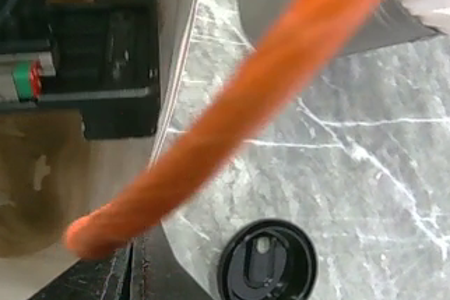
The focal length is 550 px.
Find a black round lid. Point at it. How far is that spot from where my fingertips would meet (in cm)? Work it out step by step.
Where the fingertips would meet: at (136, 224), depth: about 14.9 cm
Black round lid: at (267, 263), depth: about 46.4 cm
Forward = object depth - fingertip depth = 46.4 - 14.9 = 31.5 cm
Right of the fingertips: about 10.0 cm
Down from the fingertips: about 7.2 cm
Distance = sqrt(forward^2 + right^2 + down^2) = sqrt(31.5^2 + 10.0^2 + 7.2^2) = 33.8 cm
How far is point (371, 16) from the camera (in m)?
0.342
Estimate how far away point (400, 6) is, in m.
0.321
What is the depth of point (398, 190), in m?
0.522
